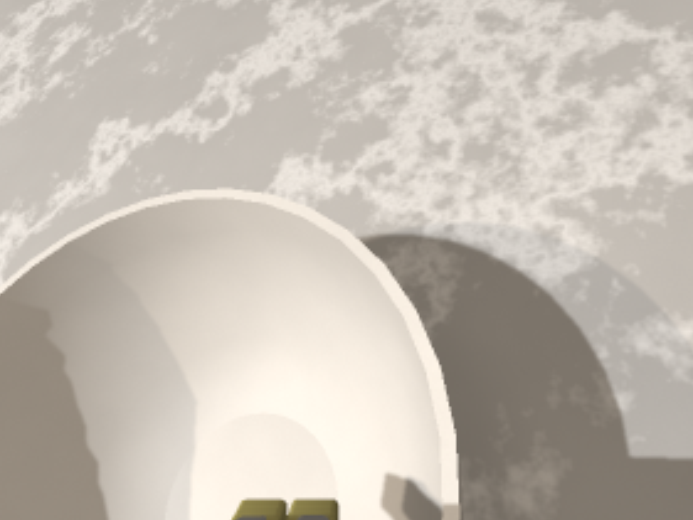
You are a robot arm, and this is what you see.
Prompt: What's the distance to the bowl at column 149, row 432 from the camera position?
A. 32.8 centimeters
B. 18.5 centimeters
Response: B

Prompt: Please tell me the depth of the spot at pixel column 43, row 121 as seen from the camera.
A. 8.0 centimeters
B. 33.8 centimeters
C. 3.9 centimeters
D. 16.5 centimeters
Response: B

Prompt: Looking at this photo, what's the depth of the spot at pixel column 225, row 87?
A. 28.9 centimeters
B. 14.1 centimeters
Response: A

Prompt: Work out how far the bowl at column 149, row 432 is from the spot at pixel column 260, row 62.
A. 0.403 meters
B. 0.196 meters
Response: B

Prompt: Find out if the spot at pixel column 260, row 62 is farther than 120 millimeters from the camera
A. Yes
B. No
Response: A

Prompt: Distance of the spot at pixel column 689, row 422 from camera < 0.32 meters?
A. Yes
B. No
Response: A

